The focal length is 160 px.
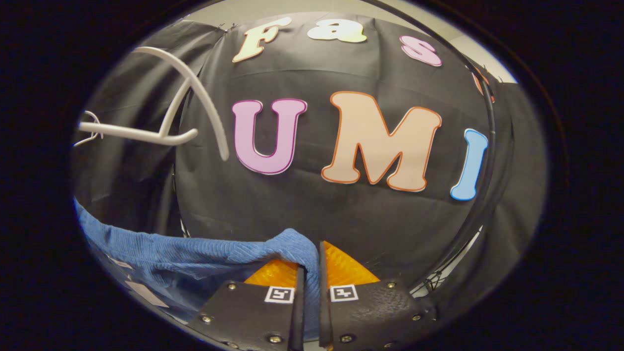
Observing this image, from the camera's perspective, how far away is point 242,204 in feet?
1.705

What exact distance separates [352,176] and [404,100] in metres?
0.314

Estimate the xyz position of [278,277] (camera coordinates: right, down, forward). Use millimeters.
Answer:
(-22, 74, 80)

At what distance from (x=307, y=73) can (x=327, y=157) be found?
1.071 feet

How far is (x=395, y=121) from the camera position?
0.381 m

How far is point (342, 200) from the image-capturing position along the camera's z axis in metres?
0.452

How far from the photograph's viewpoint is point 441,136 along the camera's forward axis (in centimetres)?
35.9

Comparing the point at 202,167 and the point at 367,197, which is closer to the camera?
the point at 367,197

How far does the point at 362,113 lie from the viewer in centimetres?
39.0

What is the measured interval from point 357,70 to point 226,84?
514 mm

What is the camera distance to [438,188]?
39.0 centimetres

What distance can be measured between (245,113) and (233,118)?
0.059 m

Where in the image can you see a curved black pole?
(488, 159)

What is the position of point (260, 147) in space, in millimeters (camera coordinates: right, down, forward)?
(-167, -104, 489)

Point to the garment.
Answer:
[191, 251]

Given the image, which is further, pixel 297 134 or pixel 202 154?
pixel 202 154

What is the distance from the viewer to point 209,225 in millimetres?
545

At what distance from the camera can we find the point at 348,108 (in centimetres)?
39.6
